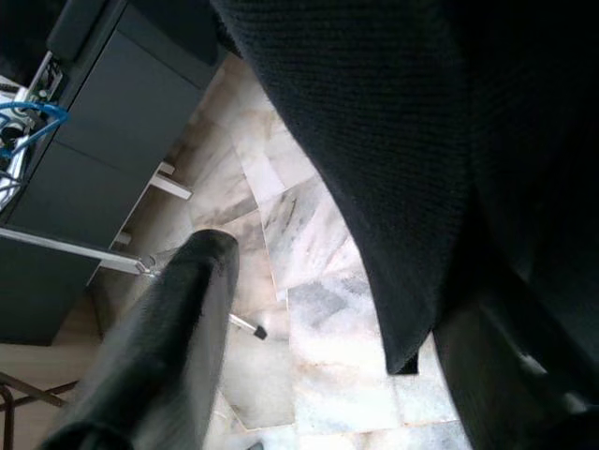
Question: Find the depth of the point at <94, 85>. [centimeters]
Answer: About 107.5 cm.

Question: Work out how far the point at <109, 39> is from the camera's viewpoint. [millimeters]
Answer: About 1037 mm.

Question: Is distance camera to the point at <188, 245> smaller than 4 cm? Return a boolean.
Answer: False

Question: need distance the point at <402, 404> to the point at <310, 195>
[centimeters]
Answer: About 58.5 cm.

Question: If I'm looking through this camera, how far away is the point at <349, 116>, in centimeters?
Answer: About 6.2 cm.

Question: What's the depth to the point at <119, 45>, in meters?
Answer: About 1.056 m.

